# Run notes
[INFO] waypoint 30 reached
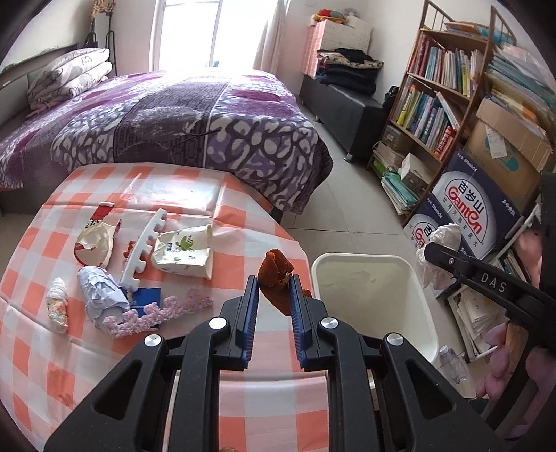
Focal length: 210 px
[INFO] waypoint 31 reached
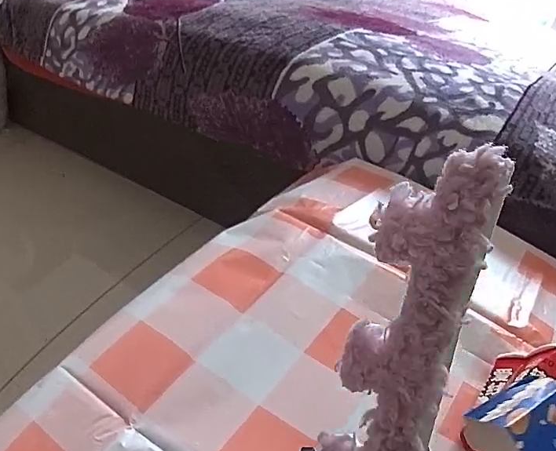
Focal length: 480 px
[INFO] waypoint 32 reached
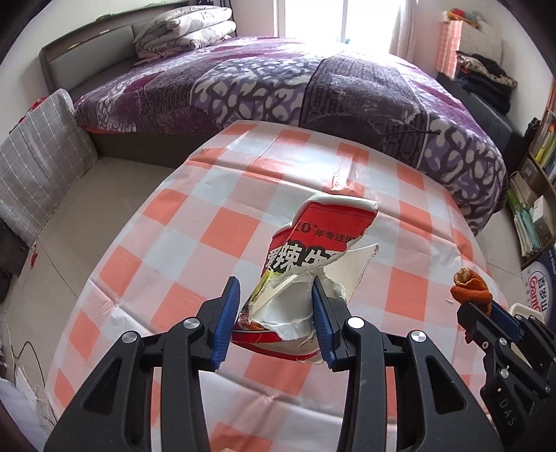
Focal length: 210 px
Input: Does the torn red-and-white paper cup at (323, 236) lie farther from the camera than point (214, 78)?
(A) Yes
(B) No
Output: B
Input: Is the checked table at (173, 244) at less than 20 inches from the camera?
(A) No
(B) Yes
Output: B
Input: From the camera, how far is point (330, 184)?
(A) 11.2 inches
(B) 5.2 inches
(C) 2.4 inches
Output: A
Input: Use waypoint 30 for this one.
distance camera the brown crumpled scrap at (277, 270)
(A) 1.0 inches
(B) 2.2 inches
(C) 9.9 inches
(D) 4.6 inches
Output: D
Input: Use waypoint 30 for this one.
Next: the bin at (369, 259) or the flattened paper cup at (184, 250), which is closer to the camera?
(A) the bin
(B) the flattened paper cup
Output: B
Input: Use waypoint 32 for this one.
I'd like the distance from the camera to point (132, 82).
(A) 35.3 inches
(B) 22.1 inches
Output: B
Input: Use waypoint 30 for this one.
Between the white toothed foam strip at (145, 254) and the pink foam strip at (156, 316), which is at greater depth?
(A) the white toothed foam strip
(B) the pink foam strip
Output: A
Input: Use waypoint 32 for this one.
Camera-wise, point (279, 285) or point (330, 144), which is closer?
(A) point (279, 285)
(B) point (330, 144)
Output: A
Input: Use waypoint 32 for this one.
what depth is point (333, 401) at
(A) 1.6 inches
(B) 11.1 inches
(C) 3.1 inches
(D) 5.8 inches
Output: D
